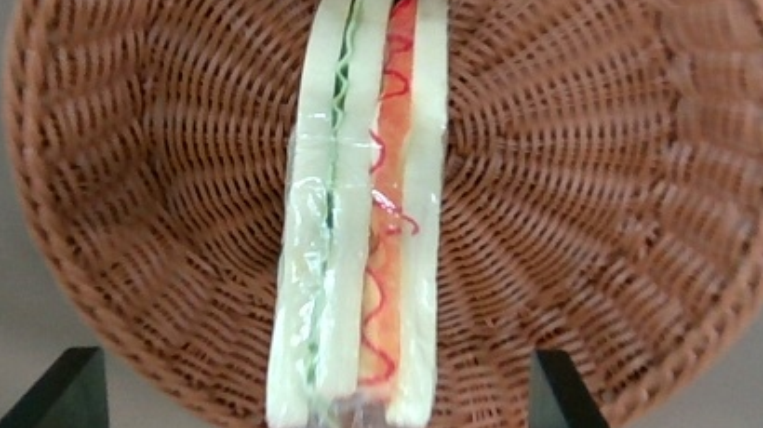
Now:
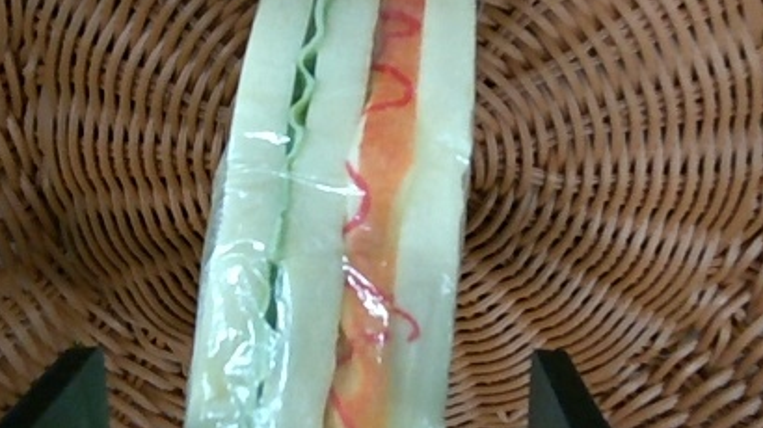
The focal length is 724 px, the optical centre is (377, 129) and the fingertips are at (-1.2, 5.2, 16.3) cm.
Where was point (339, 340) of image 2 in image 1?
[370, 236]
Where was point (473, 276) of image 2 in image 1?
[461, 216]
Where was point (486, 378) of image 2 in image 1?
[476, 294]
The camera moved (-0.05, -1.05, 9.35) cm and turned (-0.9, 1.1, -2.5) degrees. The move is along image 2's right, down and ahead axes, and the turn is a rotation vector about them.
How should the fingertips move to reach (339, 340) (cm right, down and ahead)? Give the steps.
Match in image 1: (370, 236)
Lens distortion: small
With the camera's turn undone = (370, 236) rotated by (0.9, -1.1, 2.5) degrees = (352, 224)
Parallax in y = 224 - 340 = -116 px
Pixels from centre = 224 - 129 = 95 px
Depth = (focal length · move down - pixels from centre · move ahead) / parallax = (724 · (-1.05) - 95 · 9.35) / (-116) = (-760.2 - 888.25) / (-116) = -1648.45 / (-116) = 14.2 cm
Right of the camera = (x - centre x) · depth / focal length = (339 - 377) · 14.2 / 724 = -0.7 cm
Down from the camera = (y - centre y) · depth / focal length = (340 - 129) · 14.2 / 724 = 4.1 cm
Offset = (right, down, depth) - fingertips = (-0.7, 4.1, 14.2) - (-1.2, 5.2, 16.3) = (0.5, -1.1, -2.1) cm
Is that point where the fingertips would close? maybe
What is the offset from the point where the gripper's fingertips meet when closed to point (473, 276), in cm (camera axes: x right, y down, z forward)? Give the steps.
Match in image 1: (461, 216)
Lens distortion: small
With the camera's turn undone = (461, 216) rotated by (0.9, -1.1, 2.5) degrees = (443, 208)
Parallax in y = 208 - 276 = -68 px
Pixels from centre = 208 - 129 = 79 px
Depth = (focal length · move down - pixels from centre · move ahead) / parallax = (724 · (-1.05) - 79 · 9.35) / (-68) = (-760.2 - 738.65) / (-68) = -1498.85 / (-68) = 22.0 cm
Right of the camera = (x - centre x) · depth / focal length = (473 - 377) · 22.0 / 724 = 2.9 cm
Down from the camera = (y - centre y) · depth / focal length = (276 - 129) · 22.0 / 724 = 4.5 cm
Offset = (right, down, depth) - fingertips = (2.9, 4.5, 22.0) - (-1.2, 5.2, 16.3) = (4.1, -0.7, 5.7) cm
Is that point where the fingertips would close? no
